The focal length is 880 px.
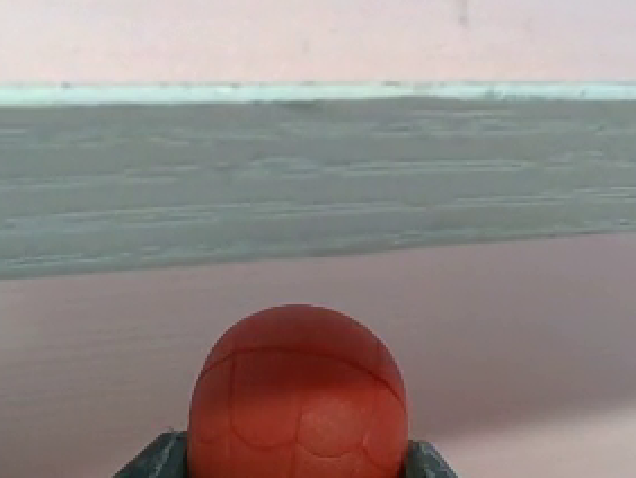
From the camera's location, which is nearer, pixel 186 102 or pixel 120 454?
pixel 186 102

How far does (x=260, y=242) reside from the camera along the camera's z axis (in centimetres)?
6.4

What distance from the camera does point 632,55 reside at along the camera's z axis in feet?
0.217

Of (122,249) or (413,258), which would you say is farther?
(413,258)

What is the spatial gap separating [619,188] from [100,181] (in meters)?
0.040

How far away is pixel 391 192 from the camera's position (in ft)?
0.209

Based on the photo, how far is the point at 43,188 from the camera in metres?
0.055

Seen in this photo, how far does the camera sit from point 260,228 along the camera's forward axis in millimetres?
63

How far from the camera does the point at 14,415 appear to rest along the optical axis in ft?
0.713

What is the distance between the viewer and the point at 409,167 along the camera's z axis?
62mm

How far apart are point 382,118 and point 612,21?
0.076 feet

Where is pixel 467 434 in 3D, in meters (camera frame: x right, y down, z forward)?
(0.042, 0.054, 0.240)

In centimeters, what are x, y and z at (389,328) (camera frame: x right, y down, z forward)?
(2.1, 2.7, 26.2)

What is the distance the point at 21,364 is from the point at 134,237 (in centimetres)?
18.4

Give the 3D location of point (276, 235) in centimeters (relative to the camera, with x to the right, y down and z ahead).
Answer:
(-0.3, 0.0, 6.4)

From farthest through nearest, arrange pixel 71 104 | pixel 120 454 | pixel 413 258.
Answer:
pixel 413 258, pixel 120 454, pixel 71 104

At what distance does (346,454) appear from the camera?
120 millimetres

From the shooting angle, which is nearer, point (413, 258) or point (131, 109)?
point (131, 109)

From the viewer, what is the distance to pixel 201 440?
0.125 meters

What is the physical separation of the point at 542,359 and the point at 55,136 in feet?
0.761

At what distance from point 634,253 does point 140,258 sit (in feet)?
0.908

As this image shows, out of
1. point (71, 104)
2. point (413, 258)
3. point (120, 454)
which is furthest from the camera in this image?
point (413, 258)

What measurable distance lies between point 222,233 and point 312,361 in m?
0.065
